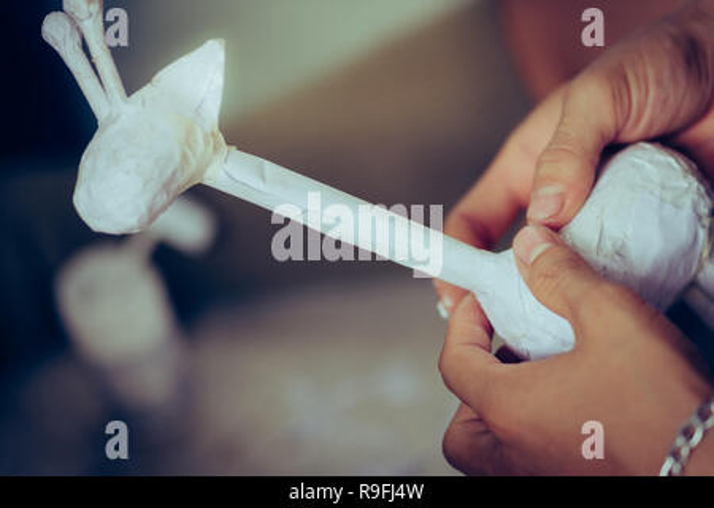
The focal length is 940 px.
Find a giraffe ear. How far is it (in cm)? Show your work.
Location: (195, 83)
Edge pixels: (186, 115), (210, 40)
Size in the image = √((210 - 186)² + (115 - 40)²) = 79 px
True size ≈ 2.8 cm
Distance from the camera = focal length × true size / size in the image = 940 × 2.8 / 79 = 33.3 cm
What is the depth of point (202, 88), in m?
0.336
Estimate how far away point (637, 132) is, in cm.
40.8
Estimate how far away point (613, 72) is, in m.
0.403
